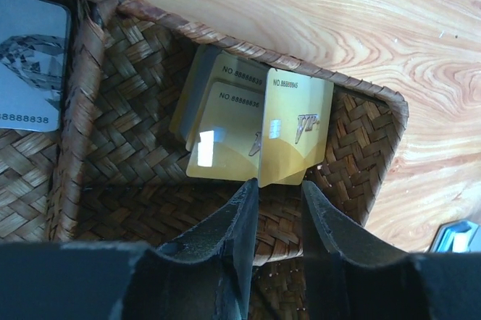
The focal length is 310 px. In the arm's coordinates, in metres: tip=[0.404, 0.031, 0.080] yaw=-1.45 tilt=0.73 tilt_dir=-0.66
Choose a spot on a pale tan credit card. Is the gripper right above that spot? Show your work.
Pale tan credit card: pixel (224, 158)
Spot straight below the gripper: (240, 154)
Gap right in the image ≈ -0.010 m
Gap up in the image ≈ -0.001 m
Image right, in the arm's axes = (cos(yaw), sin(yaw)) = (cos(-1.45), sin(-1.45)) = (0.121, -0.993)
Image up, in the arm's axes = (-sin(yaw), cos(yaw)) = (0.993, 0.121)
Move = gap right * image right + gap up * image up = -0.010 * (0.121, -0.993) + (-0.001) * (0.993, 0.121) = (-0.002, 0.010) m
Target = tip + move = (0.404, 0.031) + (-0.002, 0.010) = (0.402, 0.041) m
Distance to move = sqrt((-0.002)^2 + 0.010^2) = 0.010 m
Lined up (within 0.02 m)? 0.010 < 0.02, so yes
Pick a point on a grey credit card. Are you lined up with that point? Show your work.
Grey credit card: pixel (19, 24)
Spot straight below the gripper: (240, 154)
Gap right in the image ≈ -0.087 m
Gap up in the image ≈ 0.070 m
Image right, in the arm's axes = (cos(yaw), sin(yaw)) = (cos(-1.45), sin(-1.45)) = (0.121, -0.993)
Image up, in the arm's axes = (-sin(yaw), cos(yaw)) = (0.993, 0.121)
Move = gap right * image right + gap up * image up = -0.087 * (0.121, -0.993) + 0.070 * (0.993, 0.121) = (0.059, 0.095) m
Target = tip + move = (0.404, 0.031) + (0.059, 0.095) = (0.463, 0.126) m
Distance to move = sqrt(0.059^2 + 0.095^2) = 0.112 m
Lined up (within 0.02 m)? 0.112 >= 0.02, so no
